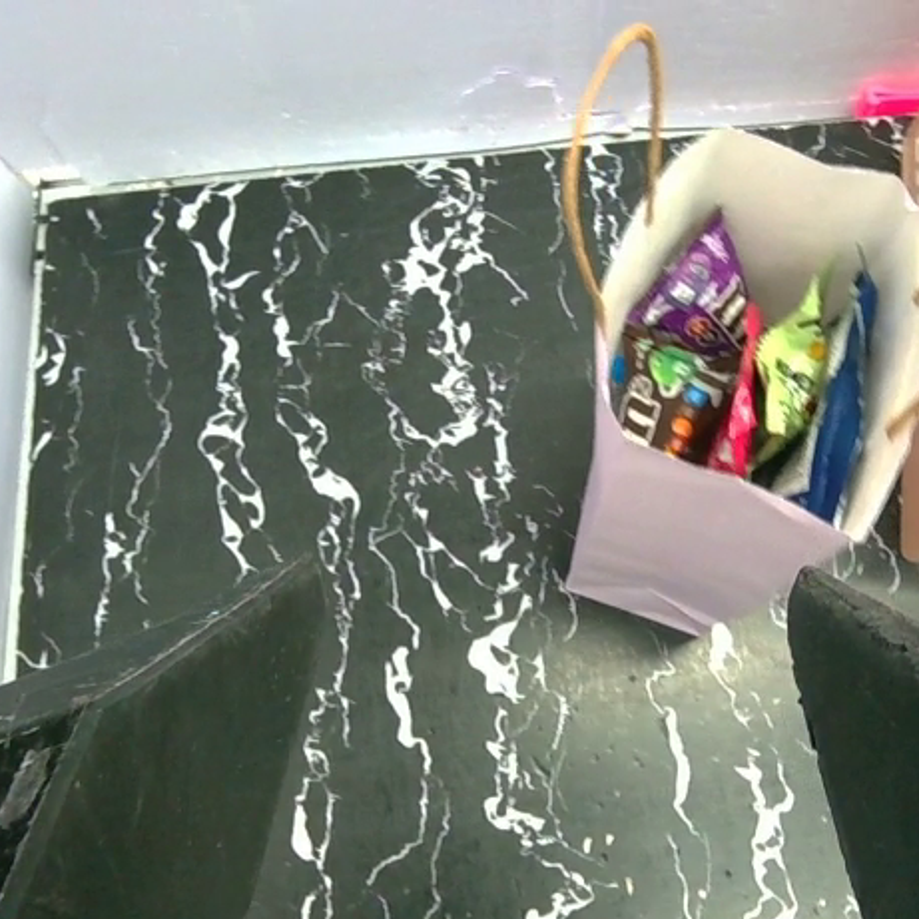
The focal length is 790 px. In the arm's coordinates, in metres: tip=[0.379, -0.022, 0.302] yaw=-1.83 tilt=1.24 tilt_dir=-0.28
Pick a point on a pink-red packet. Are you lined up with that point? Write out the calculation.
Pink-red packet: at (732, 449)
Spot straight below the gripper: (526, 714)
Offset right in the picture ≈ 0.074 m
Offset up in the picture ≈ 0.086 m
Picture right, in the arm's axes = (cos(yaw), sin(yaw)) = (cos(-1.83), sin(-1.83)) = (-0.256, -0.967)
Picture up, in the arm's axes = (-sin(yaw), cos(yaw)) = (0.967, -0.256)
Move = offset right × picture right + offset up × picture up = 0.074 × (-0.256, -0.967) + 0.086 × (0.967, -0.256) = (0.064, -0.094) m
Target = tip + move = (0.379, -0.022) + (0.064, -0.094) = (0.443, -0.116) m
Length of the move = √(0.064² + (-0.094)²) = 0.114 m
Lined up (within 0.02 m)? 0.114 ≥ 0.02, so no
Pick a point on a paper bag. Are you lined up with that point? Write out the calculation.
Paper bag: at (684, 547)
Spot straight below the gripper: (526, 714)
Offset right in the picture ≈ 0.060 m
Offset up in the picture ≈ 0.054 m
Picture right, in the arm's axes = (cos(yaw), sin(yaw)) = (cos(-1.83), sin(-1.83)) = (-0.256, -0.967)
Picture up, in the arm's axes = (-sin(yaw), cos(yaw)) = (0.967, -0.256)
Move = offset right × picture right + offset up × picture up = 0.060 × (-0.256, -0.967) + 0.054 × (0.967, -0.256) = (0.037, -0.072) m
Target = tip + move = (0.379, -0.022) + (0.037, -0.072) = (0.416, -0.094) m
Length of the move = √(0.037² + (-0.072)²) = 0.081 m
Lined up (within 0.02 m)? 0.081 ≥ 0.02, so no
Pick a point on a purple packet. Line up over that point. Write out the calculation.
Purple packet: at (698, 300)
Spot straight below the gripper: (526, 714)
Offset right in the picture ≈ 0.071 m
Offset up in the picture ≈ 0.167 m
Picture right, in the arm's axes = (cos(yaw), sin(yaw)) = (cos(-1.83), sin(-1.83)) = (-0.256, -0.967)
Picture up, in the arm's axes = (-sin(yaw), cos(yaw)) = (0.967, -0.256)
Move = offset right × picture right + offset up × picture up = 0.071 × (-0.256, -0.967) + 0.167 × (0.967, -0.256) = (0.143, -0.111) m
Target = tip + move = (0.379, -0.022) + (0.143, -0.111) = (0.522, -0.133) m
Length of the move = √(0.143² + (-0.111)²) = 0.181 m
Already lined up (within 0.02 m)? 0.181 ≥ 0.02, so no
